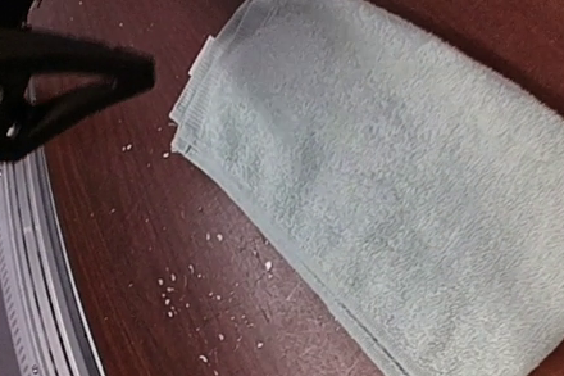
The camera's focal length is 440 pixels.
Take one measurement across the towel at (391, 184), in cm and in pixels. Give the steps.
Real size ≈ 12.8 cm
Endpoints: (310, 287), (485, 68)
Size in the image = sqrt((485 - 310)^2 + (287 - 68)^2) = 280 px
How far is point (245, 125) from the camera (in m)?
0.235
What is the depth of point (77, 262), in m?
0.340
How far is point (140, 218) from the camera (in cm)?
29.8
